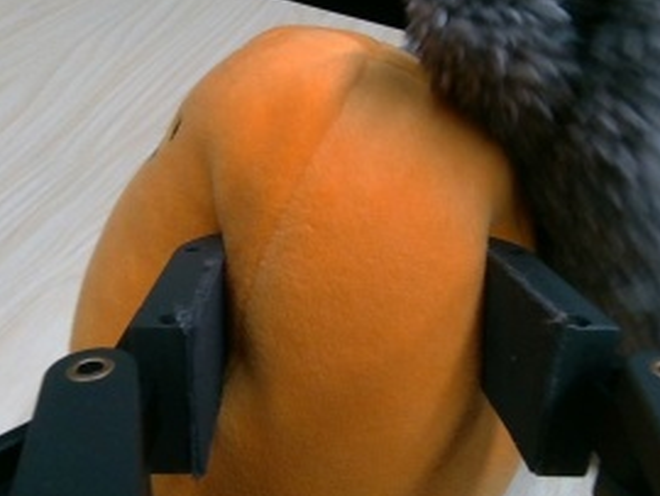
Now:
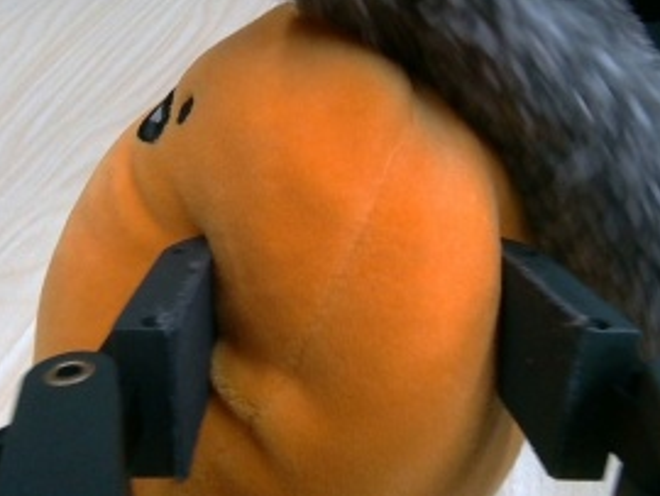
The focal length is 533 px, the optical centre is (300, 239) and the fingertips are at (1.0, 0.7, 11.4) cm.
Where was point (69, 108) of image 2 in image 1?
[140, 120]
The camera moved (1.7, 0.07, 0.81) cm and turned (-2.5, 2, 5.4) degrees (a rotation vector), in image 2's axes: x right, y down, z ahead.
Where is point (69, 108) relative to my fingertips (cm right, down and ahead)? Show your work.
Match in image 1: (140, 120)
Lens distortion: small
With the camera's turn undone = (140, 120) rotated by (2.5, -2, -5.4) degrees = (106, 111)
Disparity in x = 106 - 69 = 37 px
Pixels from centre = 106 - 300 = -194 px
Depth = (focal length * move right - pixels from centre * move ahead) / disparity = (533 * 1.7 - (-194) * 0.81) / 37 = (906.1 - (-157.14)) / 37 = 1063.24 / 37 = 28.7 cm
Right of the camera = (x - centre x) * depth / focal length = (69 - 300) * 28.7 / 533 = -12.4 cm
Down from the camera = (y - centre y) * depth / focal length = (108 - 239) * 28.7 / 533 = -7.1 cm
Offset = (right, down, depth) - fingertips = (-12.4, -7.1, 28.7) - (1.0, 0.7, 11.4) = (-13.4, -7.8, 17.3) cm
Would closing now pinch that exact spot? no
